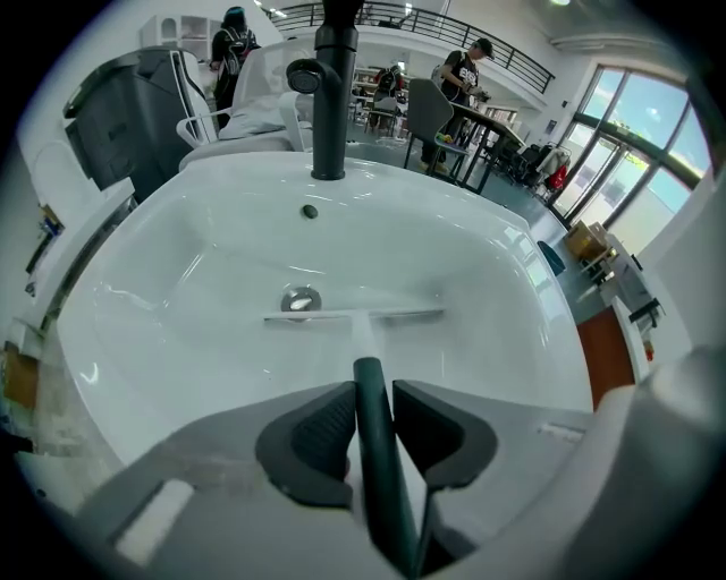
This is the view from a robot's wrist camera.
Prompt: Give me the range from the camera to the spot at pixel 444,170.
Response: 162.1 centimetres.

Prompt: If you measured from the camera, would the spot at pixel 285,146 or the spot at pixel 272,168 be closer?
Response: The spot at pixel 272,168.

Prompt: Pick the farther one: the spot at pixel 391,152 or the spot at pixel 311,171.
Response: The spot at pixel 391,152.

Prompt: Estimate the distance that separates the spot at pixel 272,168 and the spot at pixel 444,170.
Response: 215.6 centimetres.

Prompt: distance camera the spot at pixel 313,188
Response: 19.0 centimetres.

Prompt: Find the depth of the spot at pixel 354,164.
Response: 21.0 centimetres.

Prompt: Determine the distance from the spot at pixel 313,188 to the spot at pixel 311,171.
Response: 3.6 centimetres.

